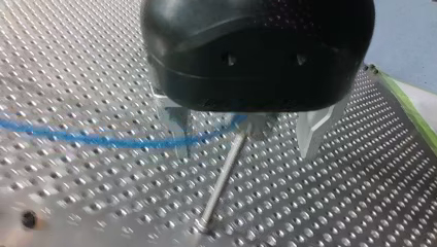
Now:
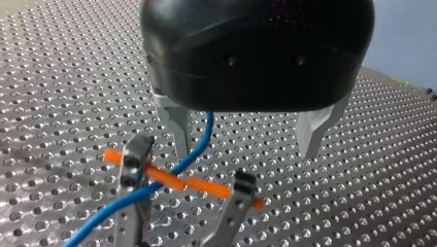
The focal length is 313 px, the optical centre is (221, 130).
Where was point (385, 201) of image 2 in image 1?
[340, 134]
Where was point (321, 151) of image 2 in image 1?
hidden
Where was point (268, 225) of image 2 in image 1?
[265, 148]
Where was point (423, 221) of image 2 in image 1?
[366, 146]
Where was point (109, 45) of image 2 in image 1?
[106, 23]
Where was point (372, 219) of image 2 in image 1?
[332, 144]
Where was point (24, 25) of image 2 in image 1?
[26, 4]
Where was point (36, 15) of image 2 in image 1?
out of view
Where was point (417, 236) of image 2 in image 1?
[363, 154]
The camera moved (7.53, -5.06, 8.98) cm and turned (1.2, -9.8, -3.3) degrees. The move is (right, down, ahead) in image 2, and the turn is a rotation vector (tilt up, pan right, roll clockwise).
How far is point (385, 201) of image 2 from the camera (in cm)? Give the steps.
Match in image 1: (340, 134)
Lens distortion: small
With the camera's turn undone = (340, 134) rotated by (-1.2, 9.8, 3.3) degrees = (406, 150)
Parallax in y = 150 − 201 = -51 px
Pixels from centre = 150 − 130 = 20 px
Depth = (focal length × move down − pixels from centre × move ahead) ÷ parallax = (313 × (-5.06) − 20 × 8.98) ÷ (-51) = (-1583.78 − 179.6) ÷ (-51) = -1763.38 ÷ (-51) = 34.6 cm
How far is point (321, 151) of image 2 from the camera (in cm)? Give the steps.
Match in image 1: hidden, so can't triangulate
Estimated depth ≈ 39.2 cm
